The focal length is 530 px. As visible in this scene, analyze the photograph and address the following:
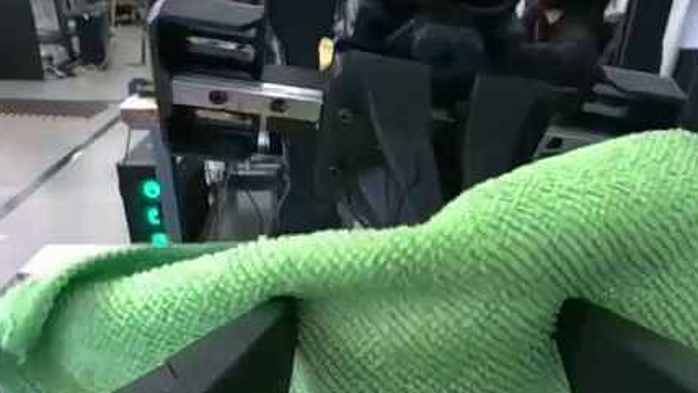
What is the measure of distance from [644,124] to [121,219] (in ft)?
9.844

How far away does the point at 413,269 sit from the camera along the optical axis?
3.84 inches

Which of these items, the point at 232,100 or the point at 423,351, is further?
the point at 232,100

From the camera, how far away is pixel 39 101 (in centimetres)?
471.3

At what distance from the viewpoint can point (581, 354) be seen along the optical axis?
0.091 metres

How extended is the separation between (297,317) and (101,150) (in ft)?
13.223

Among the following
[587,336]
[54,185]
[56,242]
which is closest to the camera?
[587,336]

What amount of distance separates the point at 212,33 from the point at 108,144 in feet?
13.301

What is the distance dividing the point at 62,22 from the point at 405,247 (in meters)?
6.011

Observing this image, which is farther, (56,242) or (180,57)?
(56,242)

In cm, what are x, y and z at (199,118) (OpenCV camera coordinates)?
(-5.3, -2.8, 19.6)

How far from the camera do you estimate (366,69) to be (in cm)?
16.3

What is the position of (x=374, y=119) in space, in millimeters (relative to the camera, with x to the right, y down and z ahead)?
(8, -23, 161)

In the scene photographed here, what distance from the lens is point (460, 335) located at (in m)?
0.099

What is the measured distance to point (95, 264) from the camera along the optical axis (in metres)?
0.111

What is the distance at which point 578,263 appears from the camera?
3.66 inches

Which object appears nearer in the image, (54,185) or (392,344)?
(392,344)

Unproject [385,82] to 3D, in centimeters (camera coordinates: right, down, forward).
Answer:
(1.1, -3.5, 16.3)

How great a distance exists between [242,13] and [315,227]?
442 millimetres

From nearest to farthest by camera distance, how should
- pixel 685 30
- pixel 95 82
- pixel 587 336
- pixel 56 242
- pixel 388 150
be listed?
pixel 587 336
pixel 388 150
pixel 56 242
pixel 685 30
pixel 95 82

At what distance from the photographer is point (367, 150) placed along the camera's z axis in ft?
0.579

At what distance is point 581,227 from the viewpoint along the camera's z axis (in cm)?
9.2

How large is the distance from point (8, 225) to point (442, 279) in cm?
320.5
